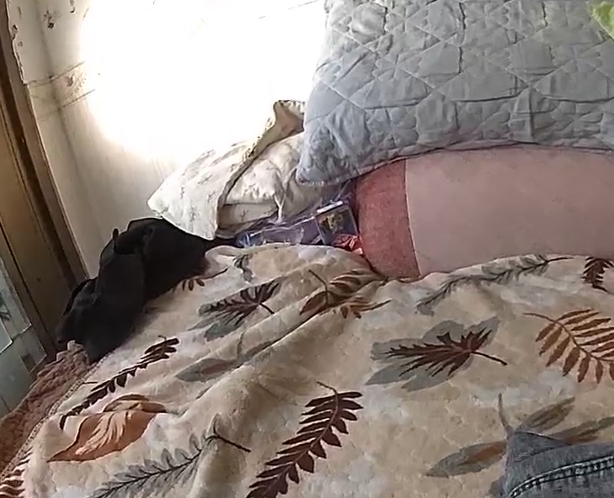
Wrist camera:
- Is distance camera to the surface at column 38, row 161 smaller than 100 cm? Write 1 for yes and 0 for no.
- 0
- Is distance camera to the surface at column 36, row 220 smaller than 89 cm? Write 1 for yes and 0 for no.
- 0
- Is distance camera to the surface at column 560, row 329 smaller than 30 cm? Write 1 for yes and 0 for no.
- 0
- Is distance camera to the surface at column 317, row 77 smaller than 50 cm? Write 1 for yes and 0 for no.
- 0
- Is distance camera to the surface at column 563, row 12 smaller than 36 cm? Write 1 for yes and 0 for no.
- 0
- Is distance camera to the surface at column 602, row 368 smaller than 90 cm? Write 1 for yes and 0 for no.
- 1
